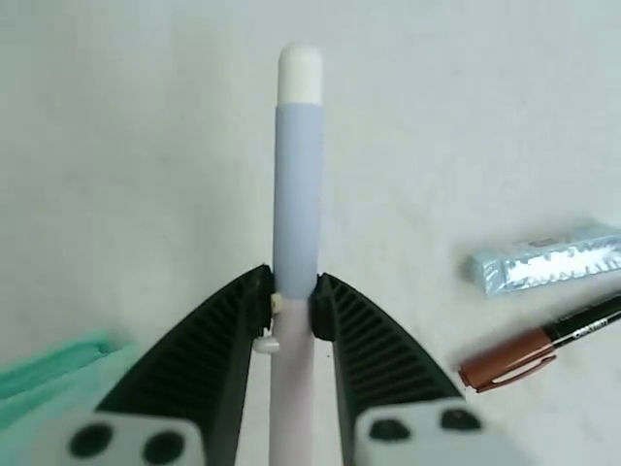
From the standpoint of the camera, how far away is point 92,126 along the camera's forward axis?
210 millimetres

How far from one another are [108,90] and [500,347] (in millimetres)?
219

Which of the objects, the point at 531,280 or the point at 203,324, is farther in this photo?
the point at 531,280

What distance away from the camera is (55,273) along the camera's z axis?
21.8cm

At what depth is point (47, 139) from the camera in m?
0.214

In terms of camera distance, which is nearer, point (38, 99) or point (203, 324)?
point (203, 324)

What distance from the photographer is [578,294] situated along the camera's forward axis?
0.651ft

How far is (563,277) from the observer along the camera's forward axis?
0.639 ft

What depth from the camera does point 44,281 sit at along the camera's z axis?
8.63 inches

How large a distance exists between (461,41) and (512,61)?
0.078ft

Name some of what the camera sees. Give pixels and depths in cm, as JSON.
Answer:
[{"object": "pen", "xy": [296, 165], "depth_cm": 13.1}]

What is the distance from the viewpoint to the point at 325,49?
19.6 centimetres

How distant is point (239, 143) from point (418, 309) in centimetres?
11.4

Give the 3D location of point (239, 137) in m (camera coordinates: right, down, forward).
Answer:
(-0.038, -0.045, 0.204)

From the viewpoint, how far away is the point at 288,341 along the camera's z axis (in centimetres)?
13.7

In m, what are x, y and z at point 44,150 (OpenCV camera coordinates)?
(-0.135, -0.040, 0.214)

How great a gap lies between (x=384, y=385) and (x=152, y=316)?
0.154 m
